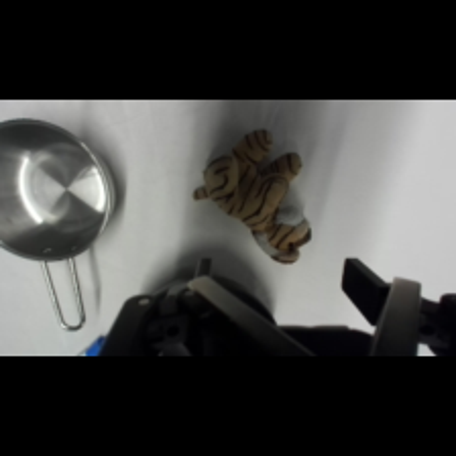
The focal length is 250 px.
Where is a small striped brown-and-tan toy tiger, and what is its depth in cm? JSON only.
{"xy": [255, 194], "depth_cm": 23.3}
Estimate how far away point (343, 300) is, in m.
0.335
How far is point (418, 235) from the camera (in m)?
0.318
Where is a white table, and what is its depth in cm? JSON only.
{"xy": [387, 163], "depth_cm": 29.5}
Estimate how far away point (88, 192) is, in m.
0.281
